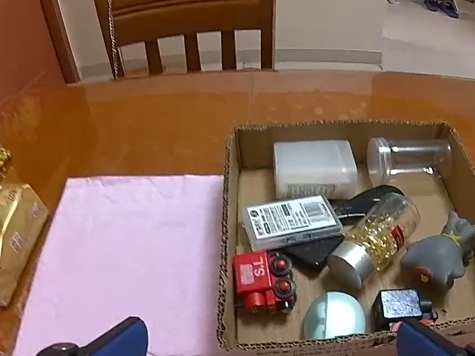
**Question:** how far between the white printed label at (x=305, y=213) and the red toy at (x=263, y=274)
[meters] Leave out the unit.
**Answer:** 0.082

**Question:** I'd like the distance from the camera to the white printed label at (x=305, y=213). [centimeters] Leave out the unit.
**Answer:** 38.3

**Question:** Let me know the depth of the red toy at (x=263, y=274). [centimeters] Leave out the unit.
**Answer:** 33.2

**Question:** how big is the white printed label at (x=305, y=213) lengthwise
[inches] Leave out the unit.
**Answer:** 3.0

